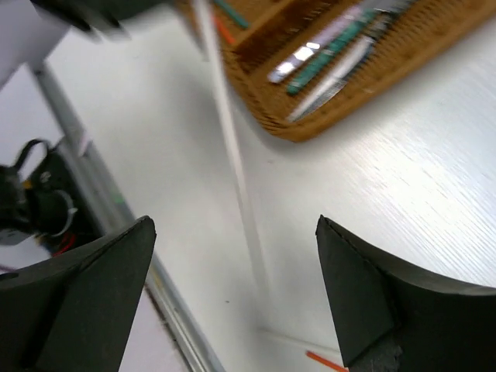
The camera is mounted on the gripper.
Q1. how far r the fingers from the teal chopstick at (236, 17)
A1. 323mm

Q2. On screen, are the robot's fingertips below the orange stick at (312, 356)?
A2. no

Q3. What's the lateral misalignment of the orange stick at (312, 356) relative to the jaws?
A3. 72mm to the right

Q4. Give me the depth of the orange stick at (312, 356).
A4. 305mm

